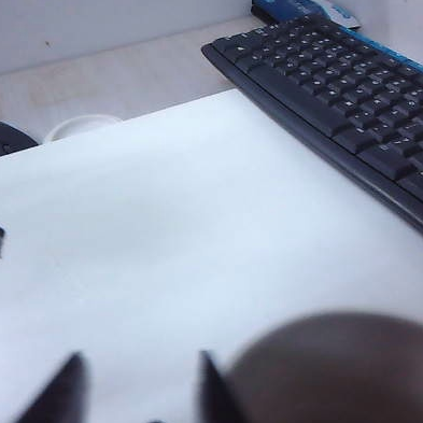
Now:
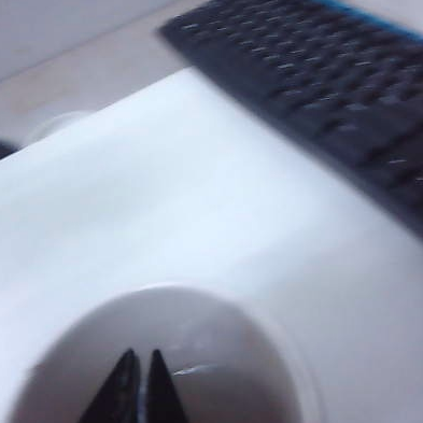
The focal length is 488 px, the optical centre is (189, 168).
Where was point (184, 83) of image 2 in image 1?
[230, 104]
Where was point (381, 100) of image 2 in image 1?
out of view
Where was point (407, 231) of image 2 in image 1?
out of view
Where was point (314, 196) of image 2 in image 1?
[384, 242]
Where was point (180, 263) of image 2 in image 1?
[238, 293]
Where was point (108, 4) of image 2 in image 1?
[142, 15]
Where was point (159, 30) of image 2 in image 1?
[206, 47]
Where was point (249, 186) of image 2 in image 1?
[310, 221]
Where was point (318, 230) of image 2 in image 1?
[393, 280]
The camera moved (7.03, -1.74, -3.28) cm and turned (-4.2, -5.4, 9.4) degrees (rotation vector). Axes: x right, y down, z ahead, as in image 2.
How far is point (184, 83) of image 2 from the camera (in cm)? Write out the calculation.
Match in image 1: (230, 104)
Lens distortion: small
Without the rotation = (230, 104) rotated by (4.2, 5.4, -9.4) degrees = (263, 57)
Disparity in x = 263 - 184 = 79 px
Pixels from centre = 263 - 189 = 74 px
Depth = (focal length * move right - pixels from centre * move ahead) / disparity = (488 * 7.03 - 74 * (-3.28)) / 79 = (3430.64 - (-242.72)) / 79 = 3673.36 / 79 = 46.5 cm
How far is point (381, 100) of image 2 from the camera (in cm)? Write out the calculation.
Match in image 1: out of view, so can't triangulate
Depth by eye ~ 34.4 cm
